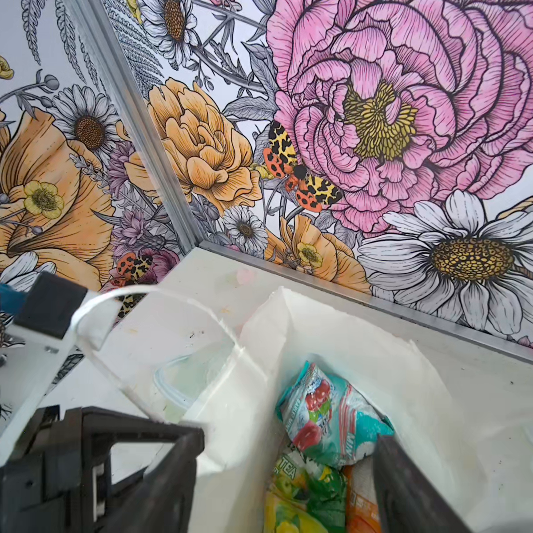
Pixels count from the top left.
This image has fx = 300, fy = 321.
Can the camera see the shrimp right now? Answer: No.
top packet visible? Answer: Yes.
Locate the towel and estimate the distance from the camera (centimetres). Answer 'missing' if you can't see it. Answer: missing
